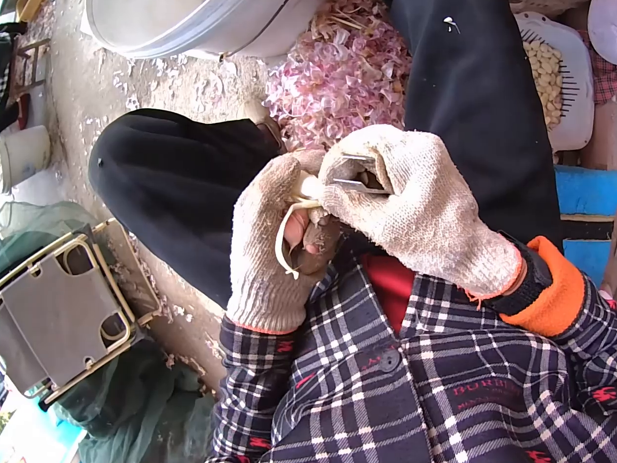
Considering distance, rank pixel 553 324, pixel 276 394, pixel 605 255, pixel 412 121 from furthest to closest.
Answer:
1. pixel 605 255
2. pixel 412 121
3. pixel 276 394
4. pixel 553 324

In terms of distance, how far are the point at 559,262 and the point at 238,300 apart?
0.241 metres

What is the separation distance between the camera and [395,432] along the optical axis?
0.399ft

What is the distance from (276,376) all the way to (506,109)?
0.300 meters

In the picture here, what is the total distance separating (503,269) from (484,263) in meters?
0.015

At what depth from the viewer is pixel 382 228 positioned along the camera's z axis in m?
0.158

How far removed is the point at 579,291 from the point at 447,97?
0.642 feet

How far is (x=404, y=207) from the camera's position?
0.506 feet

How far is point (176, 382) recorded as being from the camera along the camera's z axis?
1.366 m

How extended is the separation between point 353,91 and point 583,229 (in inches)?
18.60

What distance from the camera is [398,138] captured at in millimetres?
156

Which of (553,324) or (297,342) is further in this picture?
(297,342)

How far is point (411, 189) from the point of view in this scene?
0.155m

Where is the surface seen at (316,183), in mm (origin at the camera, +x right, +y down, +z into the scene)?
(5, -31, 197)

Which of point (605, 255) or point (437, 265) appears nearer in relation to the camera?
point (437, 265)

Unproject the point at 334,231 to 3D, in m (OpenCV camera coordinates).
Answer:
(0.019, 0.000, 0.219)

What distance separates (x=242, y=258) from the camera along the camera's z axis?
21.4 centimetres

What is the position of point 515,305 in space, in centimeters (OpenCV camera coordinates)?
(14.1, 5.0, 16.8)

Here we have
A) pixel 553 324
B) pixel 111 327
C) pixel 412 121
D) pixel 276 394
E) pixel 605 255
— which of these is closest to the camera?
pixel 553 324

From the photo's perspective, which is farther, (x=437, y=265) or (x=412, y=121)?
(x=412, y=121)

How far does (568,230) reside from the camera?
1.229ft

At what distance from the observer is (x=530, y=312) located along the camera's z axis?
15.8cm

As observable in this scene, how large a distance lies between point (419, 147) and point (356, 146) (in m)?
0.035
